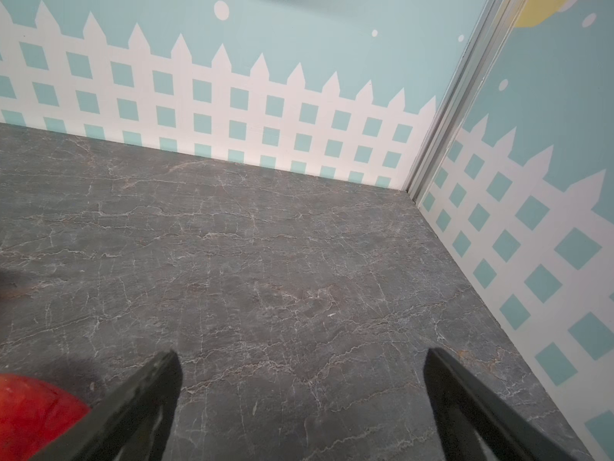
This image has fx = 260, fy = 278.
Prompt: From the camera's point of view, how much farther is point (x=226, y=93) than point (x=174, y=283)?
A: 8.4 cm
B: 17.9 cm
C: 5.7 cm
D: 12.2 cm
Response: B

Prompt: From the camera's point of view, how much farther is point (x=410, y=178) than point (x=16, y=324)?
A: 34.3 cm
B: 21.0 cm
Response: A

Prompt: From the camera's point of view, how much farther is point (x=291, y=24) than point (x=370, y=314)?
A: 10.9 cm
B: 5.1 cm
Response: A

Prompt: How far is point (x=563, y=409) from point (x=174, y=283)?
A: 40.0 cm
B: 77.7 cm
Response: A

Prompt: Could you estimate how far point (x=563, y=409) is from the camera?
A: 27.0 cm
B: 5.7 cm
C: 12.4 cm
Response: A

